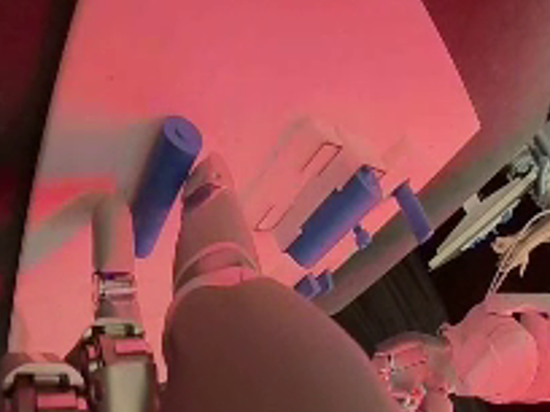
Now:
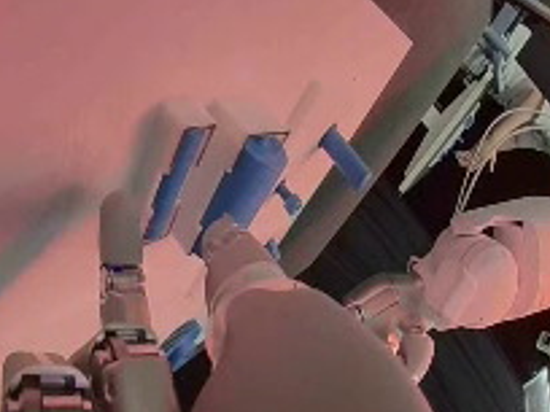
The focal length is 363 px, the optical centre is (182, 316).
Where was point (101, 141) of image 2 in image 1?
[256, 126]
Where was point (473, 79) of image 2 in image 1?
[516, 176]
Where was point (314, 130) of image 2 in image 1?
[393, 180]
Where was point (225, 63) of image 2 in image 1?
[354, 98]
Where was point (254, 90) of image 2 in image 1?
[364, 128]
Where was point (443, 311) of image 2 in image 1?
[465, 378]
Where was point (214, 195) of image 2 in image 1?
[317, 208]
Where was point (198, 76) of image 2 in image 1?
[334, 102]
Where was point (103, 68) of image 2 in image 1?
[283, 67]
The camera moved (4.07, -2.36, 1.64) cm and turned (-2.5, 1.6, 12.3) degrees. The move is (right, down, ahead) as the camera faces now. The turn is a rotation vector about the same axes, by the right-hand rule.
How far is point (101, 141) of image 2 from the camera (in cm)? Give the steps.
In image 1: (256, 126)
Lens distortion: too large to triangulate
Estimated depth ≈ 12.0 cm
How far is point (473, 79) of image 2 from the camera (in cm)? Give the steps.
In image 1: (516, 176)
Lens distortion: too large to triangulate
Estimated depth ≈ 116.3 cm
